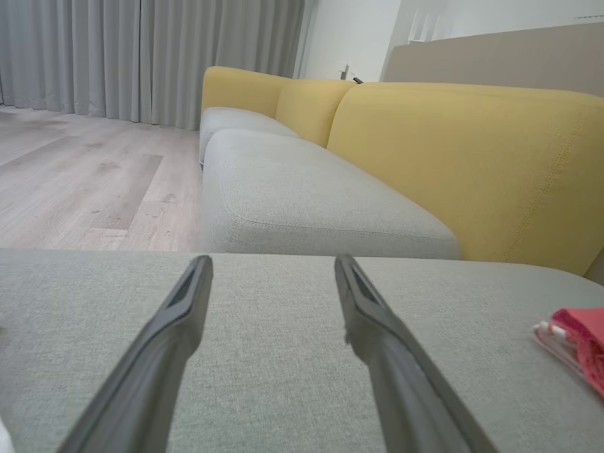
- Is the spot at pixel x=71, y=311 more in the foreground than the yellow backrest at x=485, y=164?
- Yes.
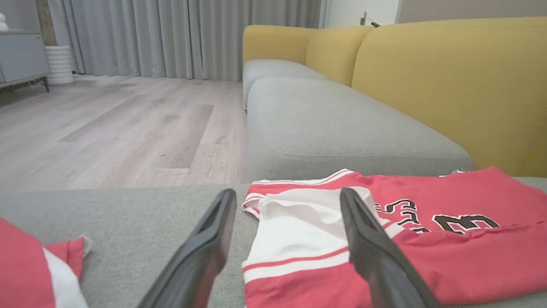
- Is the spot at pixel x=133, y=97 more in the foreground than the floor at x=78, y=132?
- No.
